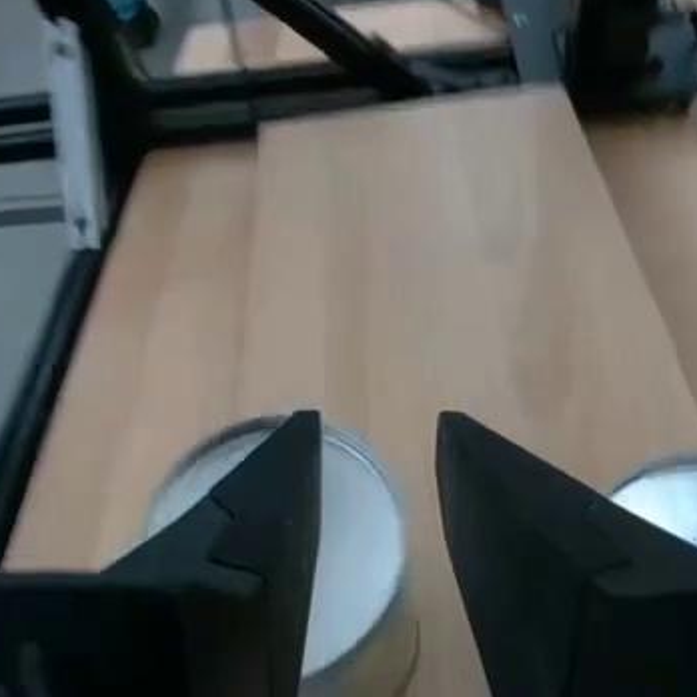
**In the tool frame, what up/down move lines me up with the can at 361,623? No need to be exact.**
Down: 5 cm

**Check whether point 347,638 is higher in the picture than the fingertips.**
No

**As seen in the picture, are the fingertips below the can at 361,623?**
No

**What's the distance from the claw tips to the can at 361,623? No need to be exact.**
About 6 cm

